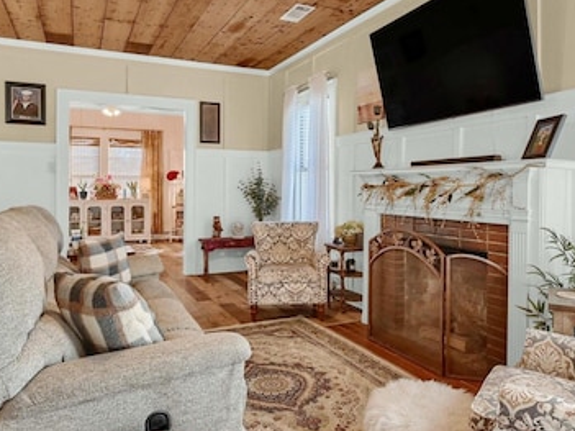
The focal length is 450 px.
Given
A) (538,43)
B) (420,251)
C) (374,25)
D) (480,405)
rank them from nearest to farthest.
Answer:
(480,405) < (538,43) < (420,251) < (374,25)

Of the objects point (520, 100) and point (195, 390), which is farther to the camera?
point (520, 100)

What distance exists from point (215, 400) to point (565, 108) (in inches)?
93.0

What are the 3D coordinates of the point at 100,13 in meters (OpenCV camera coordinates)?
(-1.76, -1.90, 4.18)

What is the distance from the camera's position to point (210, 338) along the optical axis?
1.62 m

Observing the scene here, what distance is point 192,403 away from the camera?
1.53 metres

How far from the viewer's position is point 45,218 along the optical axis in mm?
2975

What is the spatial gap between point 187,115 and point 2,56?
2.13 metres

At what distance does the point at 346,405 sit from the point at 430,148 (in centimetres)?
200

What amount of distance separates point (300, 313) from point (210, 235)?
7.65 feet

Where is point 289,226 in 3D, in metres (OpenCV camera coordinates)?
(0.02, 0.10, 4.44)

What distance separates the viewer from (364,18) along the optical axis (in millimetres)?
4178

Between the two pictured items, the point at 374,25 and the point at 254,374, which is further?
the point at 374,25

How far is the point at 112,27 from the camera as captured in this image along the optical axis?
4540 mm

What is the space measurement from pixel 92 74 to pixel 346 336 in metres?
4.26

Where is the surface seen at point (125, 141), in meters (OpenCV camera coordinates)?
(-3.50, -1.61, 9.76)

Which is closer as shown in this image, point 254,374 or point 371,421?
point 371,421

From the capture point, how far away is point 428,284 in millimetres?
3134

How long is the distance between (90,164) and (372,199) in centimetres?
767

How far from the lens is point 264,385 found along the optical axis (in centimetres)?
273

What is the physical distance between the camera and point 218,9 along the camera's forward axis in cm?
404

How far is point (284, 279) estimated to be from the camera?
399 centimetres

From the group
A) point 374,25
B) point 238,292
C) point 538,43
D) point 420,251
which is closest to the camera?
point 538,43
